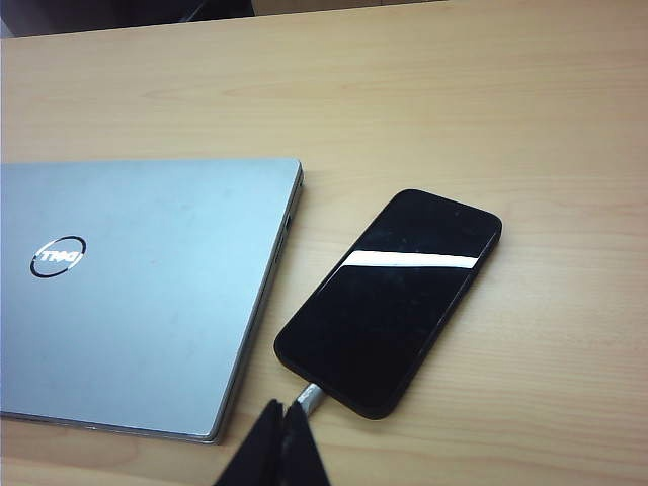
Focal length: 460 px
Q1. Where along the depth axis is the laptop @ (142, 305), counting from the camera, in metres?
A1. 0.295 m

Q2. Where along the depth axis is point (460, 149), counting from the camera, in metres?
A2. 0.392 m

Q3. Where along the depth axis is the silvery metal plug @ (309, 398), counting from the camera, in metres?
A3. 0.250 m

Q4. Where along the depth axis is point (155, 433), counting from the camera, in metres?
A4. 0.239 m

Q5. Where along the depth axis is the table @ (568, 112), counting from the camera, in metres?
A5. 0.406 m

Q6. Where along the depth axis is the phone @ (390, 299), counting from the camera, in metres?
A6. 0.281 m

